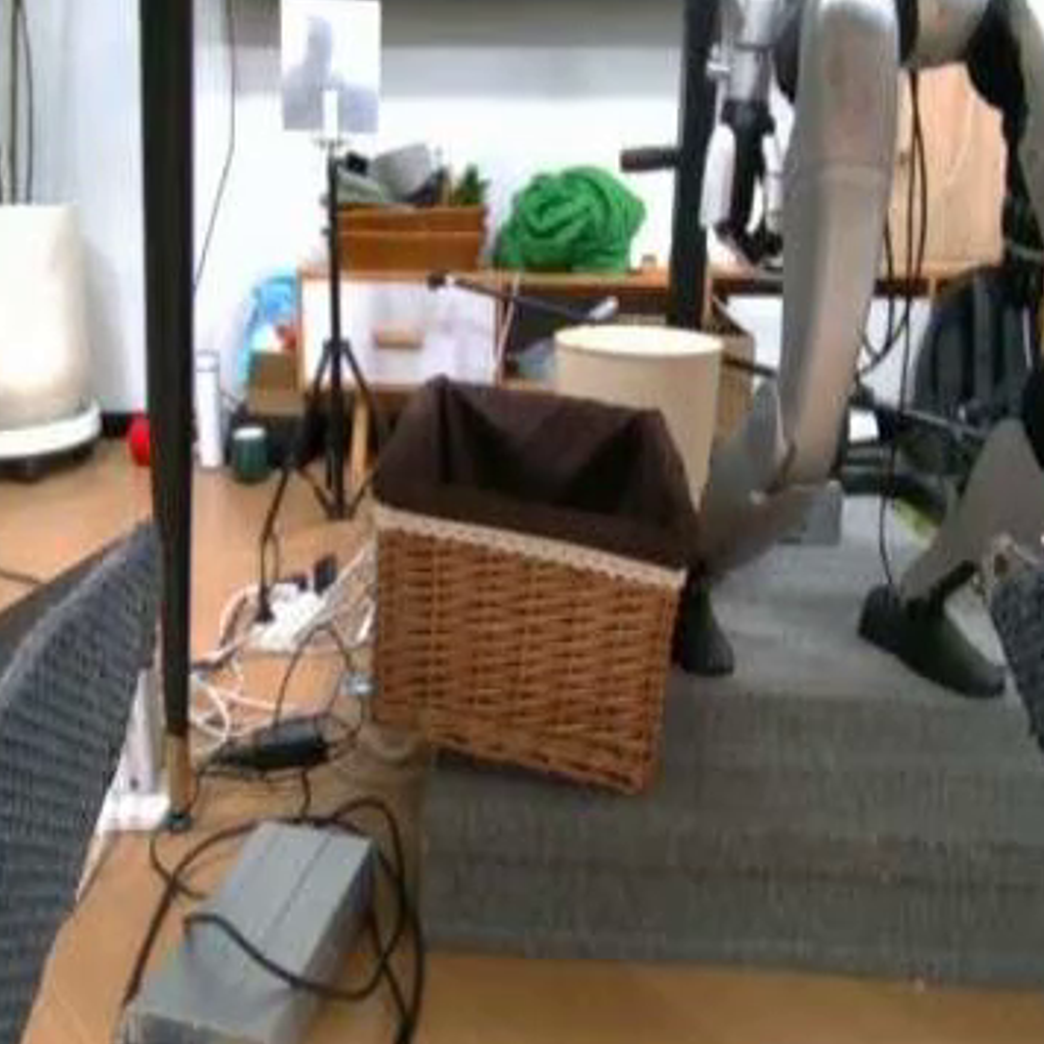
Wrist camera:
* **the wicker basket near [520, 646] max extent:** 286 mm
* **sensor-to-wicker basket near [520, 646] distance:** 932 mm
